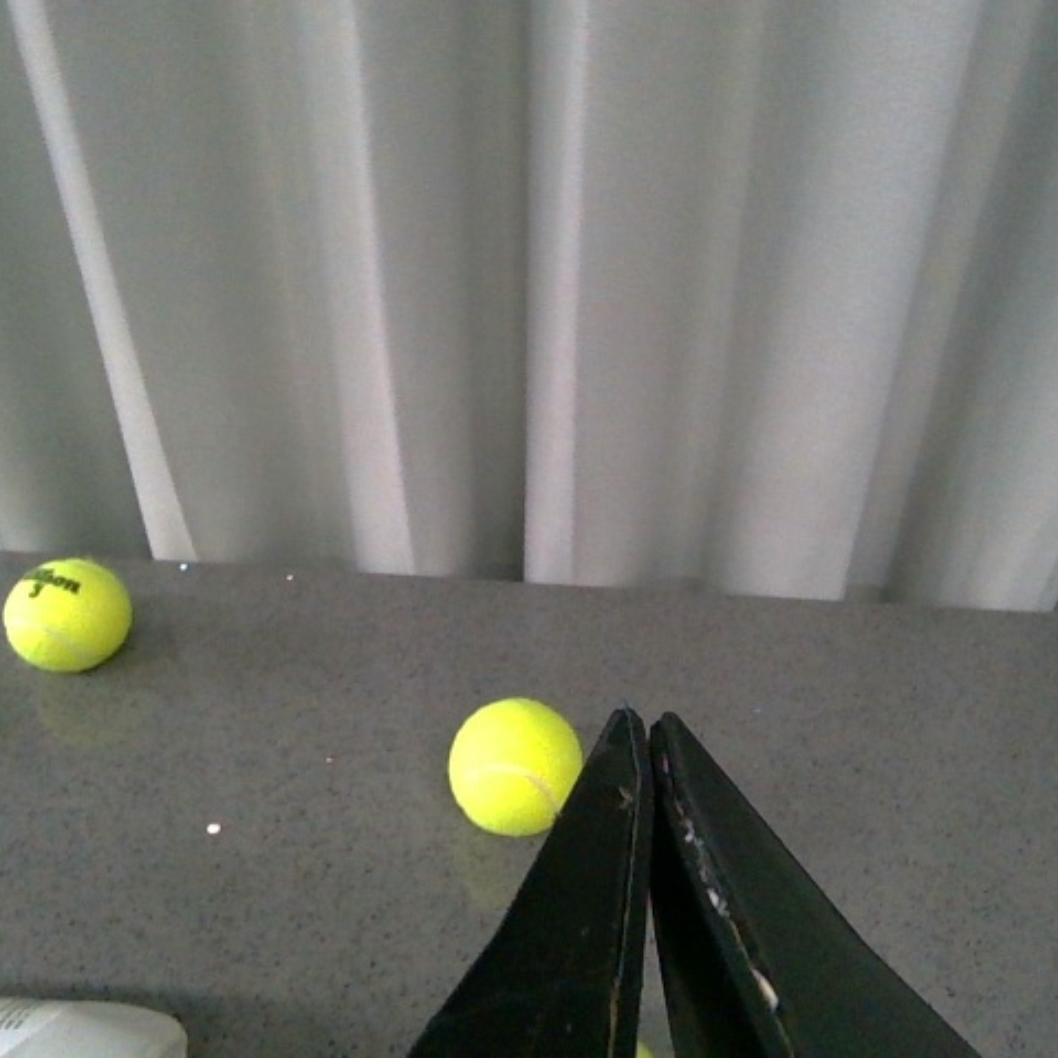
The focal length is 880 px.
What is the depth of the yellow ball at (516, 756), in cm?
42.7
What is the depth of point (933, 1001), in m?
0.384
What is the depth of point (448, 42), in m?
0.469
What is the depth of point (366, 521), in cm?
63.9
